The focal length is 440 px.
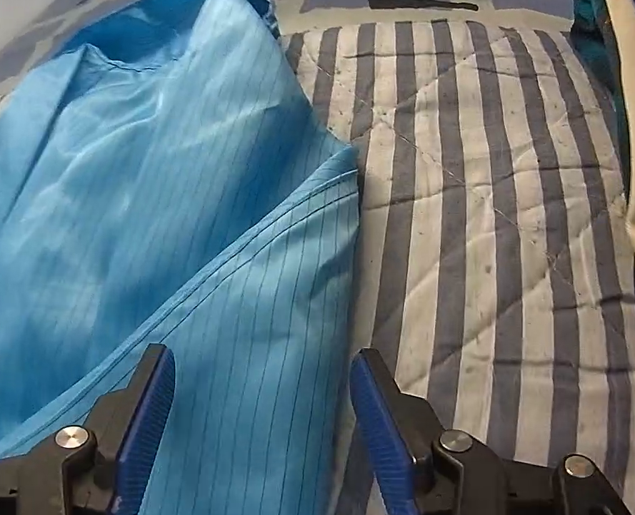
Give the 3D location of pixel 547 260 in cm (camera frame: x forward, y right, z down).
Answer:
(15.8, 9.1, 0.2)

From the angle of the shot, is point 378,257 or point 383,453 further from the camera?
point 378,257

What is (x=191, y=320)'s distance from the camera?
133 millimetres

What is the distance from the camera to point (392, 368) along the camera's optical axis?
5.88 inches

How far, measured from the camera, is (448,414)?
0.452 ft

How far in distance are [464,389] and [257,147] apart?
0.115 metres

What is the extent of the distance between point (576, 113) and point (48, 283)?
0.265m

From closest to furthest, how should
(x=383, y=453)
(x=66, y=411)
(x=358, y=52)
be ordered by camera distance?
(x=383, y=453) → (x=66, y=411) → (x=358, y=52)

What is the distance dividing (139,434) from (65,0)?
70.8 cm

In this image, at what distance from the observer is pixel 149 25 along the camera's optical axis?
24.6cm

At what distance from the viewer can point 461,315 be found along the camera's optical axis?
0.155 metres

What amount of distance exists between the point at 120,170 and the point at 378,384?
147 mm

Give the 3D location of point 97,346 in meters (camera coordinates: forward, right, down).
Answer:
(0.147, -0.080, 0.034)

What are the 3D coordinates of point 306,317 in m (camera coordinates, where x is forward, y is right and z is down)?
(0.138, -0.003, 0.019)

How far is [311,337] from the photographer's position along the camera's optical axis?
0.445 feet

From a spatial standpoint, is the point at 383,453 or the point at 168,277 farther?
the point at 168,277

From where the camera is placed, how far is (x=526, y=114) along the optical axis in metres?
0.195

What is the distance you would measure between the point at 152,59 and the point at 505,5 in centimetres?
25.6

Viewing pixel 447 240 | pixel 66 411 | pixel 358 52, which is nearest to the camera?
pixel 66 411

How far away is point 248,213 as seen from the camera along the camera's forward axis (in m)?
0.158

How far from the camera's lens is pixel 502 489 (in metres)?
0.069

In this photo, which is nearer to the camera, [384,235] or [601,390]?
[601,390]

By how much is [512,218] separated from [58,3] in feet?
2.303
